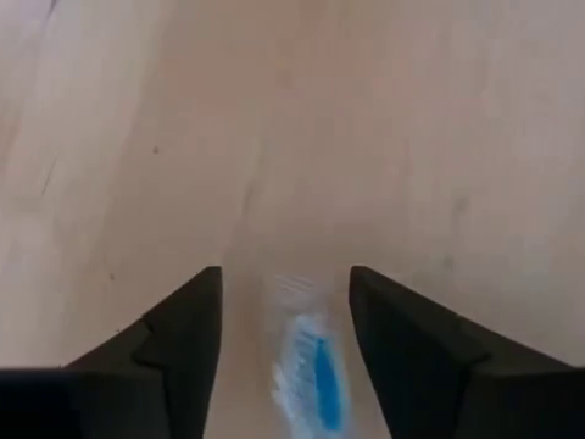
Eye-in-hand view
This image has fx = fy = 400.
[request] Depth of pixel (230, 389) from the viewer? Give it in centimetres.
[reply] 12.7 cm
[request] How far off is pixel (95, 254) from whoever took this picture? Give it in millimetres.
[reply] 137 mm
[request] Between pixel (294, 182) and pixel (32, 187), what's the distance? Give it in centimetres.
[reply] 10.1 cm
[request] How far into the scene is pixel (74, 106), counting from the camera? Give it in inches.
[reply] 5.7 in
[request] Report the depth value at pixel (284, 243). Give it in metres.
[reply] 0.131 m
